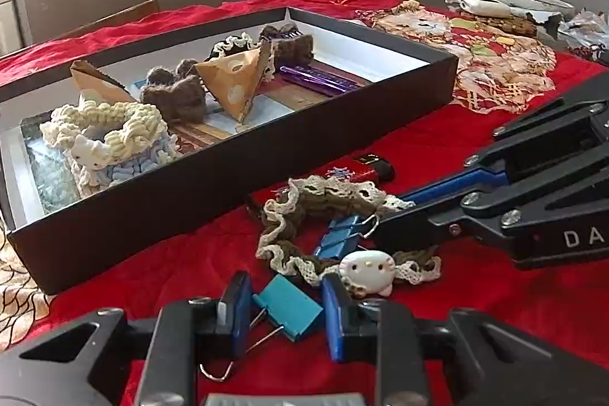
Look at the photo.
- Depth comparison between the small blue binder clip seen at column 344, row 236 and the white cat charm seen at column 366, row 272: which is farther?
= small blue binder clip
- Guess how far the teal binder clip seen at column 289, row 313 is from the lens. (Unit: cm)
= 15.0
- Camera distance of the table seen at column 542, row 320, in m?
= 0.144
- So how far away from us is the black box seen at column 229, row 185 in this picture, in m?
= 0.204
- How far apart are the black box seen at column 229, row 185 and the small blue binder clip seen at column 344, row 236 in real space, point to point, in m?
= 0.063
